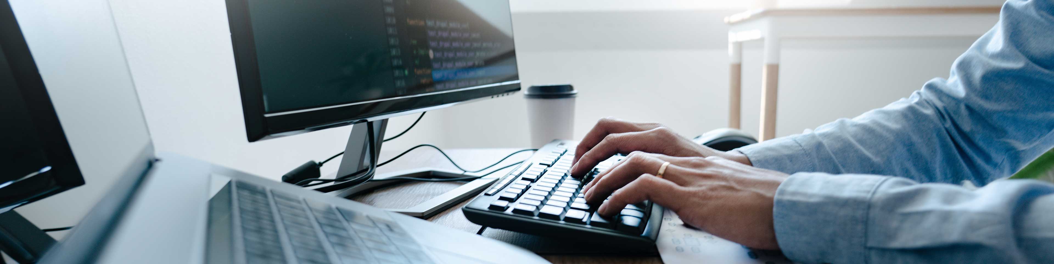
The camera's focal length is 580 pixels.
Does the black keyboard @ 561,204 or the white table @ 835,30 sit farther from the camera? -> white table
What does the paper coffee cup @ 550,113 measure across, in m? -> 0.080
